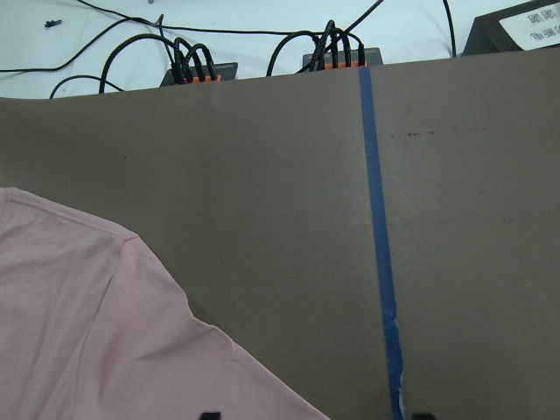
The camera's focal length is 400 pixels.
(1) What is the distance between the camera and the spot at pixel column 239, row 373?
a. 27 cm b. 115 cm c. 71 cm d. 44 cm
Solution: a
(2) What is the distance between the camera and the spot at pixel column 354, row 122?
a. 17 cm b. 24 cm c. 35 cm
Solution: c
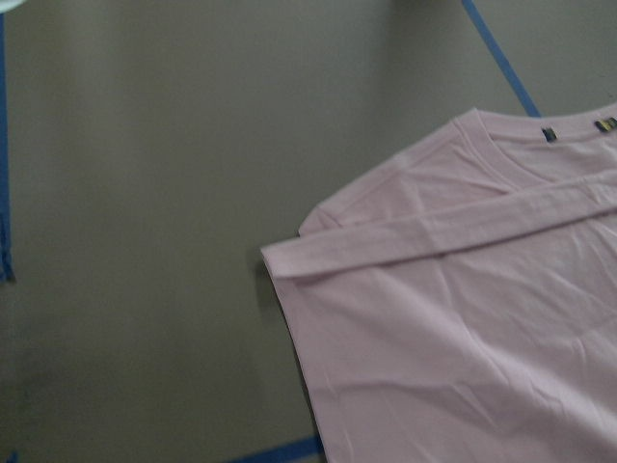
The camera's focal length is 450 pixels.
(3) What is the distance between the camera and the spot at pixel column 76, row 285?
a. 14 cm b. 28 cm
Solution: b
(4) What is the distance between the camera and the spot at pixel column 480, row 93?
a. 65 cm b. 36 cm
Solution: b
